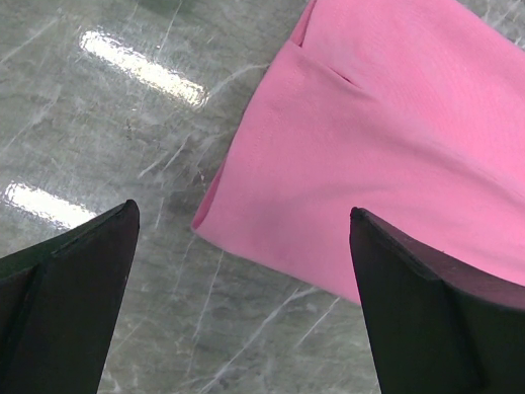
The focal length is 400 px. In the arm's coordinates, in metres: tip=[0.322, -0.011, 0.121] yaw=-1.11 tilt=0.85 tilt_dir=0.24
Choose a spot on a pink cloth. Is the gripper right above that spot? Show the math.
Pink cloth: pixel (396, 108)
Where the gripper would land: (209, 186)
Offset right in the image ≈ 0.131 m
Offset up in the image ≈ 0.053 m
Image right, in the arm's axes = (cos(yaw), sin(yaw)) = (cos(-1.11), sin(-1.11)) = (0.445, -0.896)
Image up, in the arm's axes = (-sin(yaw), cos(yaw)) = (0.896, 0.445)
Move = offset right × image right + offset up × image up = 0.131 × (0.445, -0.896) + 0.053 × (0.896, 0.445) = (0.106, -0.094) m
Goal = tip + move = (0.322, -0.011) + (0.106, -0.094) = (0.428, -0.105) m
Distance to move = √(0.106² + (-0.094)²) = 0.142 m
Lined up (within 0.02 m)? 0.142 ≥ 0.02, so no
